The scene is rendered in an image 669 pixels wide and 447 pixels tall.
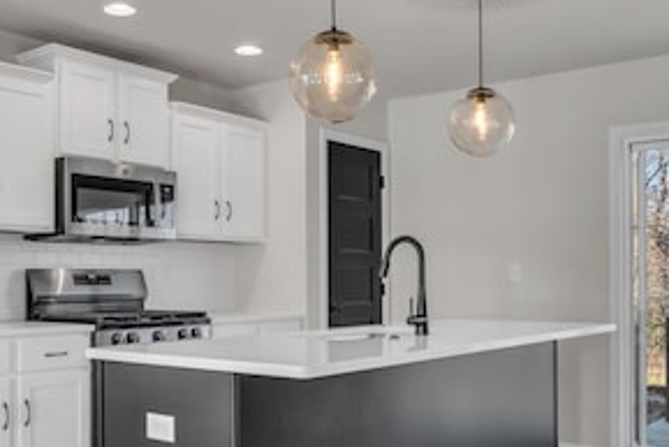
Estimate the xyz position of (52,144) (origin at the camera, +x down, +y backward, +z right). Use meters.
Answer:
(-0.40, -4.37, -1.44)

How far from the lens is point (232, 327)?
4.89 meters

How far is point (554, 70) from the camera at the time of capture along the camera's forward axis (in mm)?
5400

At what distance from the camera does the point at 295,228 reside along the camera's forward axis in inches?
215

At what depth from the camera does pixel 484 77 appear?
558cm

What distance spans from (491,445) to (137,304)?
2.42m

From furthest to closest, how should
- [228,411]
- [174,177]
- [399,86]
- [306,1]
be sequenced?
1. [399,86]
2. [174,177]
3. [306,1]
4. [228,411]

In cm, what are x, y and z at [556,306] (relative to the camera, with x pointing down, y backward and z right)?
(53, -538, 141)

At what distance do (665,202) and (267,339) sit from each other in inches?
122

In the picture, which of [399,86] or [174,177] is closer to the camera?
[174,177]

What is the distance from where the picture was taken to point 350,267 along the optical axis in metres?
5.97

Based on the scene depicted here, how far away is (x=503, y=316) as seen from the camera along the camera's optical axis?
5615 mm

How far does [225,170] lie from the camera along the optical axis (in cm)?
535

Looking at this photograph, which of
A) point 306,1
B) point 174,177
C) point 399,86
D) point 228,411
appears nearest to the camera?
point 228,411

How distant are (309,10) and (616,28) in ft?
5.35

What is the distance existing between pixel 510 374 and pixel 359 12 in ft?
6.18

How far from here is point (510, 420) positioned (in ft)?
12.0

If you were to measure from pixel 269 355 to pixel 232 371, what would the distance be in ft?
0.62

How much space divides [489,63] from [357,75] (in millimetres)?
2548

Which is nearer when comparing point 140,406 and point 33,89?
point 140,406

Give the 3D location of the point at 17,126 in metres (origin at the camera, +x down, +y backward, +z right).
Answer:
(-0.47, -4.22, -1.56)

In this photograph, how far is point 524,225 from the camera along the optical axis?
557cm
